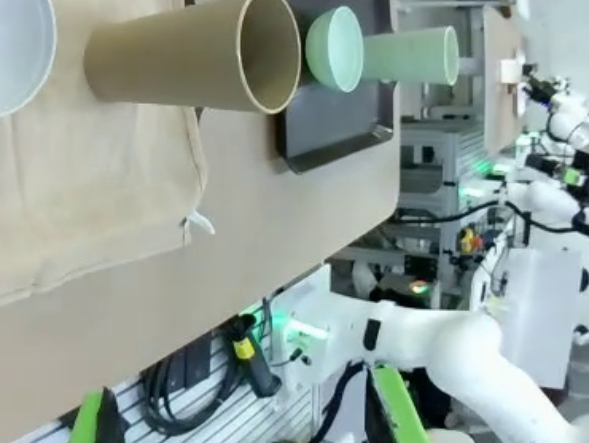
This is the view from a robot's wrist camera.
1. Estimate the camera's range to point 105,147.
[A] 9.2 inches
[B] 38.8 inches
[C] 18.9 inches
C
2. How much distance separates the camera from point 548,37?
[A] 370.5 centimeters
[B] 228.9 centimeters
A
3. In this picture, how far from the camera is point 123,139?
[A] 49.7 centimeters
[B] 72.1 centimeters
A
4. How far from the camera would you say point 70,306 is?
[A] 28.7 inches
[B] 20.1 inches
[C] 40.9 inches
B
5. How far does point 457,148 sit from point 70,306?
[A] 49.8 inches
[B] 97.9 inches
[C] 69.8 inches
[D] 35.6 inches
B
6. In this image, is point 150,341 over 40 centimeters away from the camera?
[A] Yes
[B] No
A
